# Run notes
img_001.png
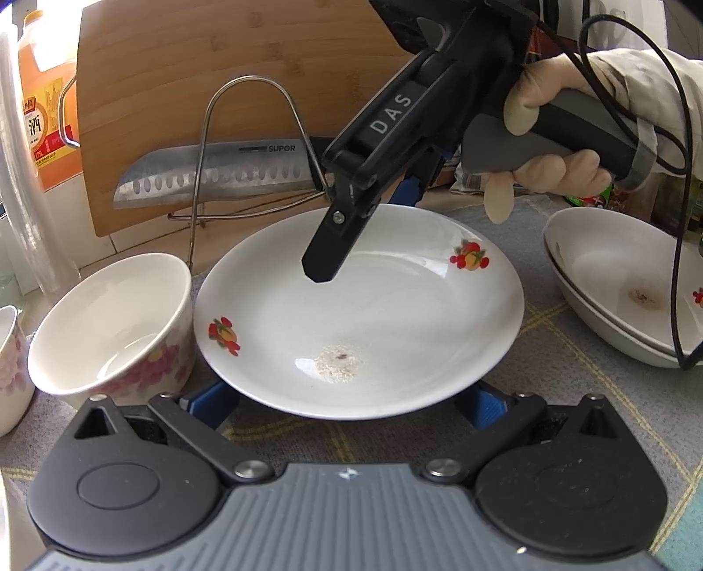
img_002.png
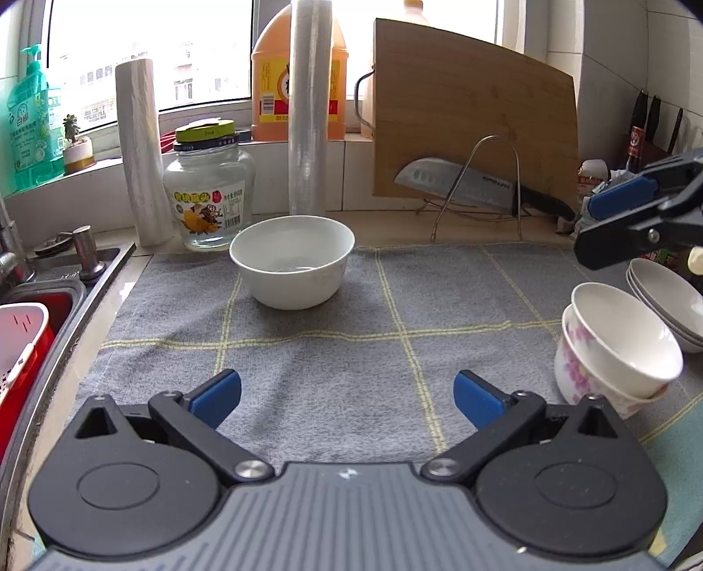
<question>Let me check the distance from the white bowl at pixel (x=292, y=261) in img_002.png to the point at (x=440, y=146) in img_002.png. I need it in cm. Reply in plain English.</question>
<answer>~23.7 cm</answer>
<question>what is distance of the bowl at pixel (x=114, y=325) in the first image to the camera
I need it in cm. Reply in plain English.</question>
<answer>The depth is 17.4 cm.</answer>
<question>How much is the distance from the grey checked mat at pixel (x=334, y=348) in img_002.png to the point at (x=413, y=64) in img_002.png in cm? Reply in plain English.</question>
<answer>Straight line: 36.0 cm.</answer>
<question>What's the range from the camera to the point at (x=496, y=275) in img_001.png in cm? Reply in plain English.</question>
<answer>16.1 cm or so.</answer>
